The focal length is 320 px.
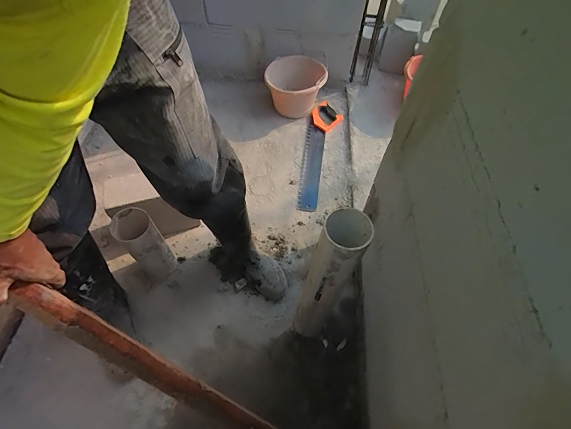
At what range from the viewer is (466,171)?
1.316 ft

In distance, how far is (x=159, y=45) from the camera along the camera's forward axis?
44.7 cm

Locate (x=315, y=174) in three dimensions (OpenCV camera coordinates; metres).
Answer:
(0.113, -0.153, 1.236)

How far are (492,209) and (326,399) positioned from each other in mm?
696

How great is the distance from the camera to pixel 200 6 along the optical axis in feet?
4.36

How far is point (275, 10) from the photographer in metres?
1.34

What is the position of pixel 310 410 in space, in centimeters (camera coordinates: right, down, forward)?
(6.5, 50.8, 83.4)

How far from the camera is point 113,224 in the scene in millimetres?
756

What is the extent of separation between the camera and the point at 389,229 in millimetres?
702

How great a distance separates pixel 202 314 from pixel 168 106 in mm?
621

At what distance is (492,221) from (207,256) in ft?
2.60

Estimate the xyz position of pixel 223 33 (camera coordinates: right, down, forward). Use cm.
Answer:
(-27.0, -78.8, 140.2)

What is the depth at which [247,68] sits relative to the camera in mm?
1511

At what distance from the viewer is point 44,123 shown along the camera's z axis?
27.4cm

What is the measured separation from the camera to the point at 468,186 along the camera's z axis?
0.40 meters

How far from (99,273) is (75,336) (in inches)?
10.16

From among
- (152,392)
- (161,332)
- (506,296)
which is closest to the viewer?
(506,296)

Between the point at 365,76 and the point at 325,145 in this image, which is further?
the point at 365,76

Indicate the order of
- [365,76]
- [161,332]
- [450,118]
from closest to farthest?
[450,118], [161,332], [365,76]

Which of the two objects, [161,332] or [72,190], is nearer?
[72,190]

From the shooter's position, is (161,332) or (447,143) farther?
(161,332)

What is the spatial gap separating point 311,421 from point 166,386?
463mm

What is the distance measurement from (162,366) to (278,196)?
2.402 ft
